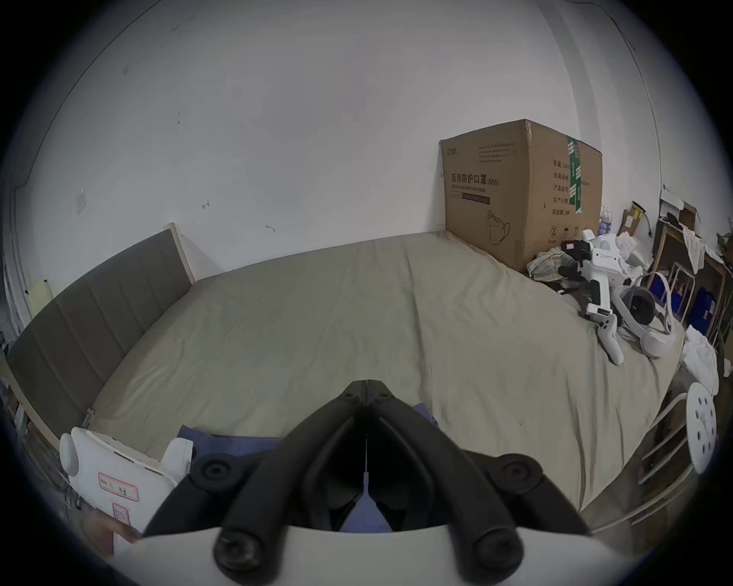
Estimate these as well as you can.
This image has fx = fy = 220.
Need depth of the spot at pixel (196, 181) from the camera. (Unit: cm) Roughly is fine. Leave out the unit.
80
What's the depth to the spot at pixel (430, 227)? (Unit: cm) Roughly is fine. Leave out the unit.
111
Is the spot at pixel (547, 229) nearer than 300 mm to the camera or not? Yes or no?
No.
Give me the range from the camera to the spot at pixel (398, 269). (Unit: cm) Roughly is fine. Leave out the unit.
71
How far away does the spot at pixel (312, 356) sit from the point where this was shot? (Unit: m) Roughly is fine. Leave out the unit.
0.41
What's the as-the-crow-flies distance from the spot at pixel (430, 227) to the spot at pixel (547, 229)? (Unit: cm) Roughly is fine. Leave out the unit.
65
